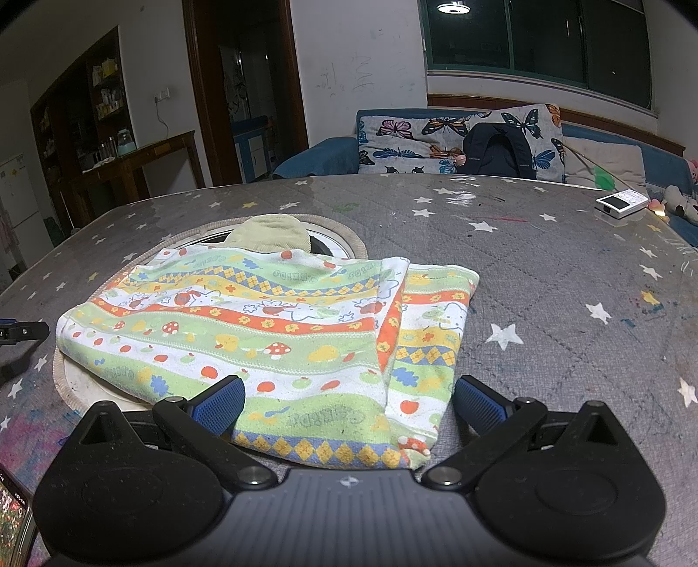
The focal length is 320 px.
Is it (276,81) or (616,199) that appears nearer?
(616,199)

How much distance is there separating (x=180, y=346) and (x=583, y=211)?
0.469 meters

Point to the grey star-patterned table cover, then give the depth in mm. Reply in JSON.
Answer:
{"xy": [567, 305], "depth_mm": 195}

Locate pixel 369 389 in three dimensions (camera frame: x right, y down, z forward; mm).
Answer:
(8, 37, 133)

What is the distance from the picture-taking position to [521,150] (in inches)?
45.94

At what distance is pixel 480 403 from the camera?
10.3 cm

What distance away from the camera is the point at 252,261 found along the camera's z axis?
0.243 meters

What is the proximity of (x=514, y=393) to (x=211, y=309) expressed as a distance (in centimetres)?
18.9

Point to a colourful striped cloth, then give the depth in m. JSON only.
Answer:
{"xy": [271, 323], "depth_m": 0.192}

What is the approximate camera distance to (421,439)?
4.88 inches

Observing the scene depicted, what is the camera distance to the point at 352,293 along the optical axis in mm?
212

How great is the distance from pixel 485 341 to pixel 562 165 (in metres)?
1.746

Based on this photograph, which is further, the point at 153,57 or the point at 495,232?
the point at 153,57

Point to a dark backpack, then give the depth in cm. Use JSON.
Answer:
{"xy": [497, 153], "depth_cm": 120.1}

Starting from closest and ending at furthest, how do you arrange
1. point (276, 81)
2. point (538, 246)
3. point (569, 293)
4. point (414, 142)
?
1. point (569, 293)
2. point (538, 246)
3. point (414, 142)
4. point (276, 81)

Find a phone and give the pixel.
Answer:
[15, 524]

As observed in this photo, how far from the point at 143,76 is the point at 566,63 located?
11.244 ft

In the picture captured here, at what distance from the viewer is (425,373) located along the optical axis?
0.157 m

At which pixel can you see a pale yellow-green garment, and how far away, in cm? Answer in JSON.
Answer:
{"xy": [271, 233], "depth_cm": 28.1}

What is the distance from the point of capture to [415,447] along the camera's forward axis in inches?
4.76

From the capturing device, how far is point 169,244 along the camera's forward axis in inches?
14.54

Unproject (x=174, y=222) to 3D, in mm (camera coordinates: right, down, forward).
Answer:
(-272, -122, 441)
